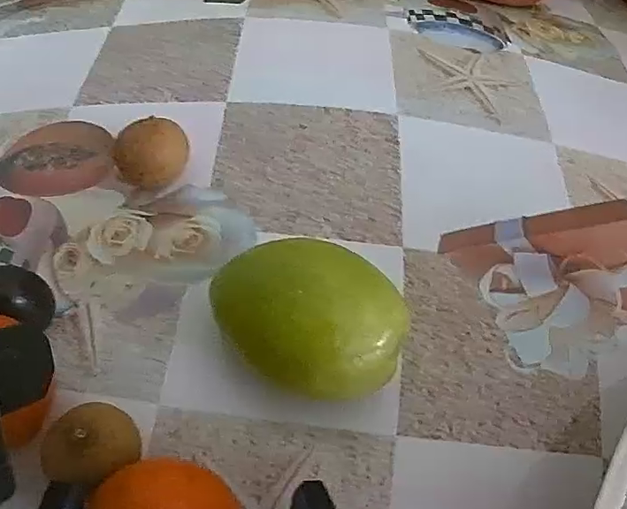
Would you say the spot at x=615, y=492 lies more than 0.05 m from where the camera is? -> Yes.
